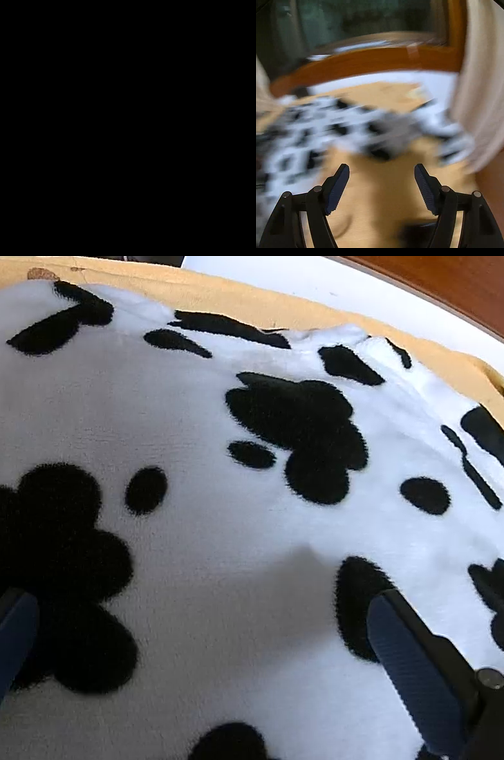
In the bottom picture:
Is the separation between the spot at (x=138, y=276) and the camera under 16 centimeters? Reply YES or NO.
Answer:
NO
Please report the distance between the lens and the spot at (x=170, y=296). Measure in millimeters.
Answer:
about 243 millimeters
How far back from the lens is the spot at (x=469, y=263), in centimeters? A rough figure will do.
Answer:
about 31 centimeters
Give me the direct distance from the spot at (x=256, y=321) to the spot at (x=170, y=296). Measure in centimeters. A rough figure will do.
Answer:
about 6 centimeters
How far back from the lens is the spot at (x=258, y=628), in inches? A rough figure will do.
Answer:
about 5 inches
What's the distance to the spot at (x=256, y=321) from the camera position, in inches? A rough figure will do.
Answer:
about 10 inches
